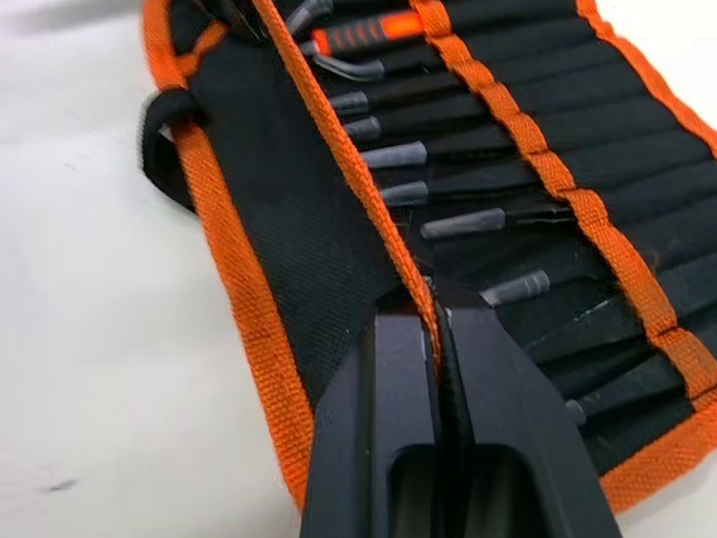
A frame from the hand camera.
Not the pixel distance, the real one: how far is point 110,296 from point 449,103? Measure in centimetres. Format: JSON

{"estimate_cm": 11.7}

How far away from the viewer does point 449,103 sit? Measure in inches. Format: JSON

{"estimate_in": 6.4}

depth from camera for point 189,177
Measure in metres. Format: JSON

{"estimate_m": 0.139}

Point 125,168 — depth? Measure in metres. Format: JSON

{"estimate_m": 0.143}

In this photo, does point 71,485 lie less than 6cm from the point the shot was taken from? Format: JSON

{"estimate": false}

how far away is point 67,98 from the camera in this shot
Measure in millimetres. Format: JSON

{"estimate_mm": 157}

